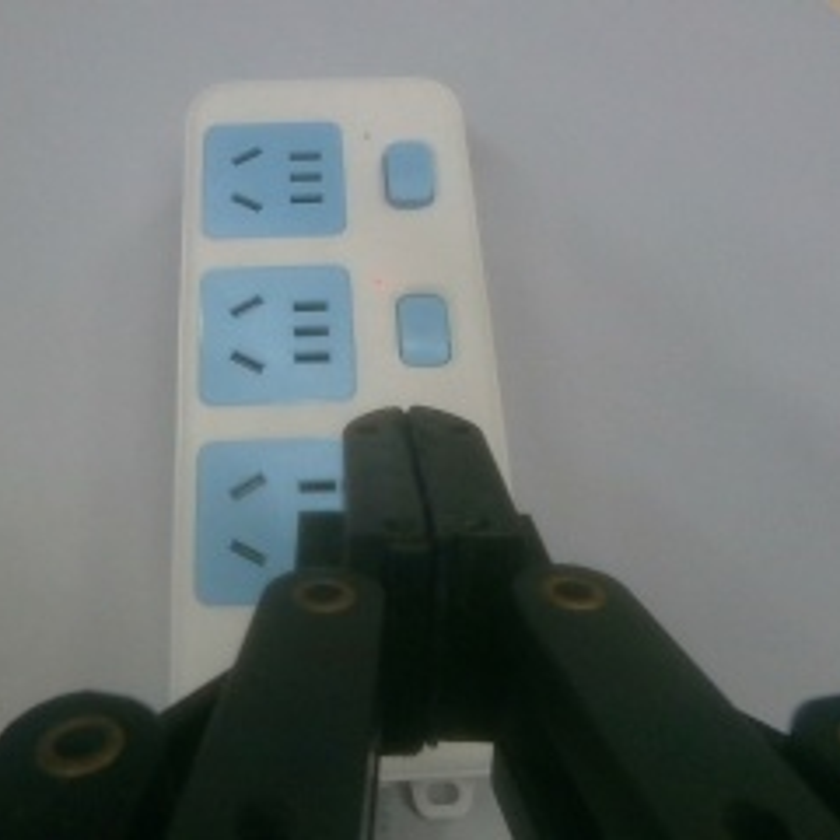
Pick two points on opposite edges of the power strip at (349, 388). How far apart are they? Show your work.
Real size ≈ 7.0 cm
Endpoints: (180, 388), (495, 388)
Size in pixels = 495 - 180 = 315 px
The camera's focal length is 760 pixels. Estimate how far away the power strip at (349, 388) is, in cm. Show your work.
Distance = focal length · real size / size in pixels = 760 · 7.0 / 315 = 16.9 cm
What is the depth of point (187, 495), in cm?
15.8
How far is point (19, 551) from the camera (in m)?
0.18
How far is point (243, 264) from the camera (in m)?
0.18
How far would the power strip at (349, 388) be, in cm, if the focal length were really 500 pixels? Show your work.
Distance = focal length · real size / size in pixels = 500 · 7.0 / 315 = 11.1 cm
